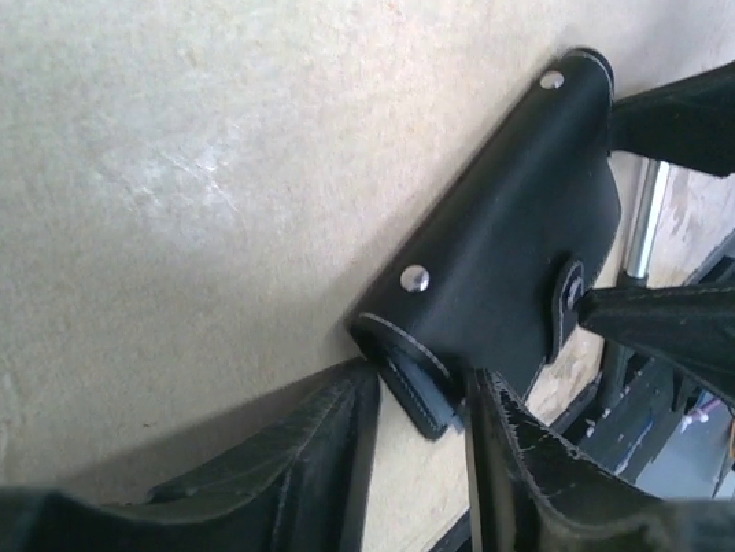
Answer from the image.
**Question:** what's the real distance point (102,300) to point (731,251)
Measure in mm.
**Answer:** 492 mm.

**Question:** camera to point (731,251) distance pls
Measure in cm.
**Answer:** 45.2 cm.

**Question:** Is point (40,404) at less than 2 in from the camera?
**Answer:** No.

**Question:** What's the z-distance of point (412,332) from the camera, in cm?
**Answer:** 13.7 cm.

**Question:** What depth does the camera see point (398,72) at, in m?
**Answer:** 0.129 m.

